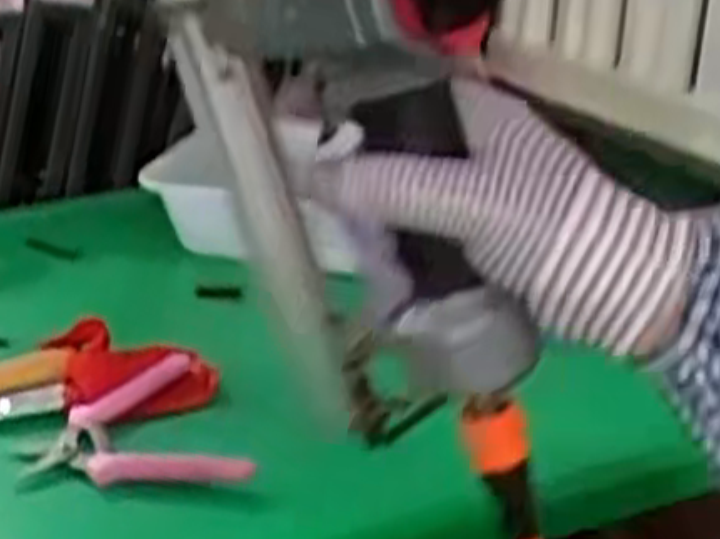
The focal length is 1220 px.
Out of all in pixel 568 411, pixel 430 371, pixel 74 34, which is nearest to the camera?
pixel 430 371

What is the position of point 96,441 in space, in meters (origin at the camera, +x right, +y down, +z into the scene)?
(-0.155, 0.101, 0.703)

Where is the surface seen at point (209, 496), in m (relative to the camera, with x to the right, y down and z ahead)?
(-0.083, 0.126, 0.665)

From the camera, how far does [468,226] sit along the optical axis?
429mm

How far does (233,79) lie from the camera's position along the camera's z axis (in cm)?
49.4

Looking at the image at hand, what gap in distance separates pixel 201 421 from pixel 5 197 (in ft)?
1.823

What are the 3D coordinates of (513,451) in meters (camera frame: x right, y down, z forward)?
(0.062, 0.074, 0.503)

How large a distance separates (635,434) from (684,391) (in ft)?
0.785

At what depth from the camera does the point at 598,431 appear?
2.179 feet

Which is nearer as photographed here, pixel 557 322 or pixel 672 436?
pixel 557 322

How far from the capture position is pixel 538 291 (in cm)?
44.3

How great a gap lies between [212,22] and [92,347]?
322mm

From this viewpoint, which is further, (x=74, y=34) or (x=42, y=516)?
(x=74, y=34)

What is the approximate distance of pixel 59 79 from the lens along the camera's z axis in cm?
114.4

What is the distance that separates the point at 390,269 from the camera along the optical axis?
0.462 meters

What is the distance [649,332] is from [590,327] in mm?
21

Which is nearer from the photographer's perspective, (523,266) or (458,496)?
(523,266)

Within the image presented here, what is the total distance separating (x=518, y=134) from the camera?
43.6 cm

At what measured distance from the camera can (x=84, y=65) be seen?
114.0 centimetres

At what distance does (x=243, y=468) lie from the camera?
0.671 m

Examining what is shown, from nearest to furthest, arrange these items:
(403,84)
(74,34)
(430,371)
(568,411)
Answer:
(403,84)
(430,371)
(568,411)
(74,34)

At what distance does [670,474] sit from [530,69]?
548mm

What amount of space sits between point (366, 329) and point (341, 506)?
17.7 centimetres
